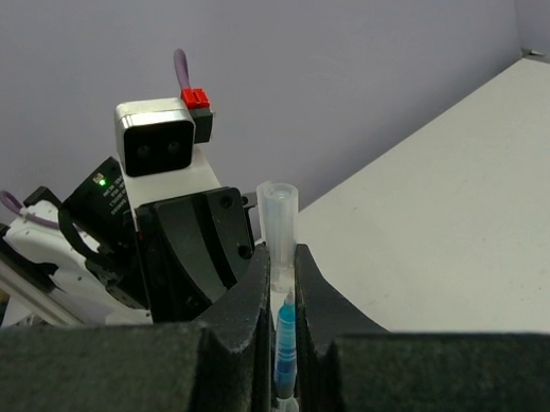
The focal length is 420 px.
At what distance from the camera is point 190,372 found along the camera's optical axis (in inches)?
1.43

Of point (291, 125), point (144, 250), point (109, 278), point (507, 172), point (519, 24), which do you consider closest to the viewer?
point (144, 250)

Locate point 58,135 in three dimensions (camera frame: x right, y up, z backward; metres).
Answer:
(-0.317, 0.105, -0.616)

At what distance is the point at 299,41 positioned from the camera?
677mm

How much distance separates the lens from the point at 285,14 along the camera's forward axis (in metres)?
0.648

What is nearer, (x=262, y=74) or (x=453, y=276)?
(x=453, y=276)

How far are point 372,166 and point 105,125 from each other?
467mm

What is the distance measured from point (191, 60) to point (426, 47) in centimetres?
44.3

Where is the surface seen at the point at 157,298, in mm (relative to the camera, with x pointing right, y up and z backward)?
(-67, -53, -243)

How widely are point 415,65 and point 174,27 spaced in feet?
1.480

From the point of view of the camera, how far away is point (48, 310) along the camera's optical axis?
72.8 centimetres

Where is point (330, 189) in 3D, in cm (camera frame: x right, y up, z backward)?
(11.1, 3.5, -83.7)

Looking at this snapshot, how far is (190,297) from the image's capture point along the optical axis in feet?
0.759

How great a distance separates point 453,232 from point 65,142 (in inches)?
23.04

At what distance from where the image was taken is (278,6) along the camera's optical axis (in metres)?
0.640

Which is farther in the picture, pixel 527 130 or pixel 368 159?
pixel 368 159

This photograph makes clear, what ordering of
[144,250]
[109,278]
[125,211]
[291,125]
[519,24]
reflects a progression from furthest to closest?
[519,24]
[291,125]
[109,278]
[125,211]
[144,250]

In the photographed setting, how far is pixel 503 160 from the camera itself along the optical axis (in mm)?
643

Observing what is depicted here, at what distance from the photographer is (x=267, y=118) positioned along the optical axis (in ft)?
2.364

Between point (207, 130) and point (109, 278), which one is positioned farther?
point (109, 278)

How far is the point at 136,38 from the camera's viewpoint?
591 millimetres

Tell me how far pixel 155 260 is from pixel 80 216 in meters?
0.102

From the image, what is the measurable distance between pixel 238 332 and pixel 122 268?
0.300 meters
